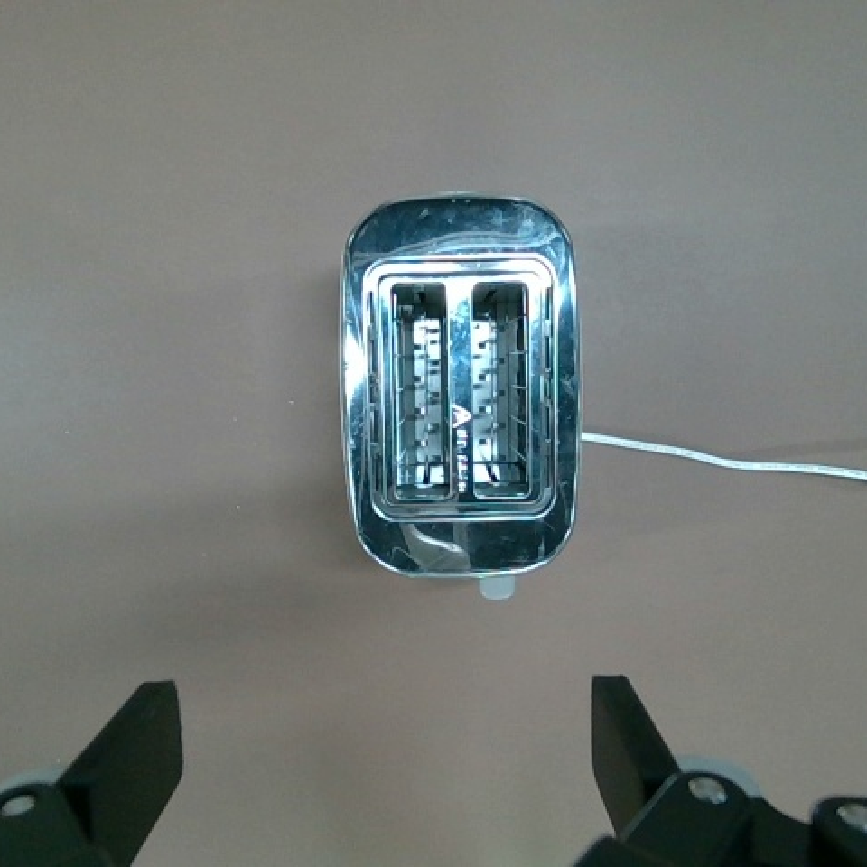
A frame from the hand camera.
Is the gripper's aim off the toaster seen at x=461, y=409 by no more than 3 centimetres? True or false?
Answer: false
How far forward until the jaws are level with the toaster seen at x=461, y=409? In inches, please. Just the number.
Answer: 11.6
